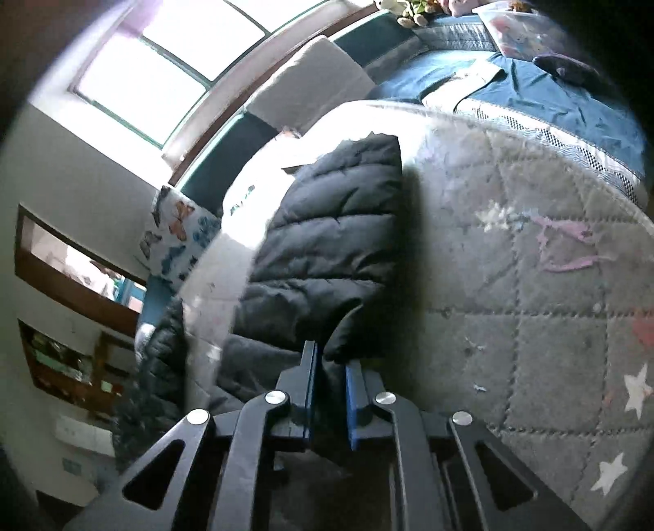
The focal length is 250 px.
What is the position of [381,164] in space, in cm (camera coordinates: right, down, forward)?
(3.4, -7.9, 15.2)

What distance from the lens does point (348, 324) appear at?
0.109 m

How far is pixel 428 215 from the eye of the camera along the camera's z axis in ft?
0.476

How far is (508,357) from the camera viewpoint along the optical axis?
86 millimetres

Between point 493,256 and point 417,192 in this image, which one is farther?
point 417,192

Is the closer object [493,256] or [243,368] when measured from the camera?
[493,256]

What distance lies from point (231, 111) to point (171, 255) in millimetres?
1041

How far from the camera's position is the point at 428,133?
0.174m

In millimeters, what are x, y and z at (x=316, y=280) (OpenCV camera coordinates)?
(-8, -1, 131)

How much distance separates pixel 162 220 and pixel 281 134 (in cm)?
88.1

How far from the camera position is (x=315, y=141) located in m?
0.285

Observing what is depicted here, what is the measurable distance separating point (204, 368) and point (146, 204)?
1.671m

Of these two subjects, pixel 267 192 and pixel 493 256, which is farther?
pixel 267 192

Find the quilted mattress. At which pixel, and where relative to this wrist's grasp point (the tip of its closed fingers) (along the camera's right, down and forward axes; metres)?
[531, 286], offset (0.093, -0.034, -0.040)

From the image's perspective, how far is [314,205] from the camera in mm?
161

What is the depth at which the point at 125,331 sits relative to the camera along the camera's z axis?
184.8 cm

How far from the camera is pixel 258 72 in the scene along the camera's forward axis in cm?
137.4

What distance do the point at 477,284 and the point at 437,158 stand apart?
10.5cm
